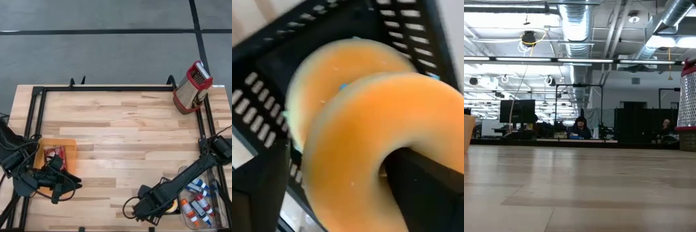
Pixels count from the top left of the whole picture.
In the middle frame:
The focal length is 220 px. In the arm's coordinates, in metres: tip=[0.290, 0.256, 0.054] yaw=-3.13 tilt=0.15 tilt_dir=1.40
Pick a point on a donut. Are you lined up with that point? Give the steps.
Donut: at (398, 137)
Going straight down, the gripper lands at: (338, 149)
Offset right in the picture ~ 0.021 m
Offset up in the picture ~ 0.020 m
Picture right, in the arm's axes = (cos(yaw), sin(yaw)) = (cos(-3.13), sin(-3.13)) = (-1.000, -0.012)
Picture up, in the arm's axes = (-sin(yaw), cos(yaw)) = (0.012, -1.000)
Move = offset right * picture right + offset up * picture up = 0.021 * (-1.000, -0.012) + 0.020 * (0.012, -1.000) = (-0.021, -0.020) m
Target = tip + move = (0.290, 0.256) + (-0.021, -0.020) = (0.269, 0.236) m
Length of the move = sqrt((-0.021)**2 + (-0.020)**2) = 0.029 m
Lined up (within 0.02 m)? 0.029 >= 0.02, so no
